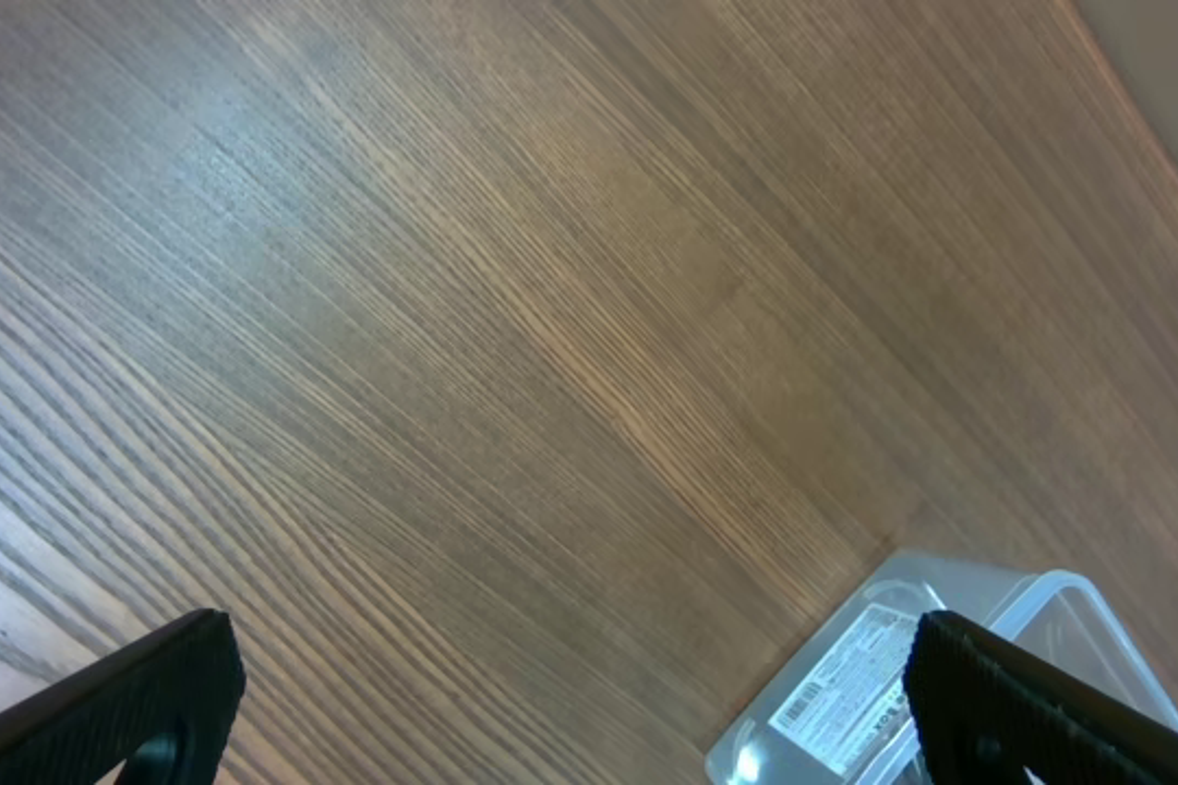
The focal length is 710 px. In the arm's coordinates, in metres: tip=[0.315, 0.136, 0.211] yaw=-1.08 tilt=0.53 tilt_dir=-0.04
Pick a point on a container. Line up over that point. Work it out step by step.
Container: at (823, 731)
Where the gripper would land: (426, 468)
Gap right in the image: about 0.167 m
Gap up in the image: about -0.112 m
Image right, in the arm's axes = (cos(yaw), sin(yaw)) = (cos(-1.08), sin(-1.08)) = (0.471, -0.882)
Image up, in the arm's axes = (-sin(yaw), cos(yaw)) = (0.882, 0.471)
Move = gap right * image right + gap up * image up = 0.167 * (0.471, -0.882) + (-0.112) * (0.882, 0.471) = (-0.020, -0.200) m
New position = tip + move = (0.315, 0.136) + (-0.020, -0.200) = (0.295, -0.064) m
Length of the move = sqrt((-0.020)^2 + (-0.200)^2) = 0.201 m
Lined up before moving (within 0.02 m)? 0.201 >= 0.02, so no
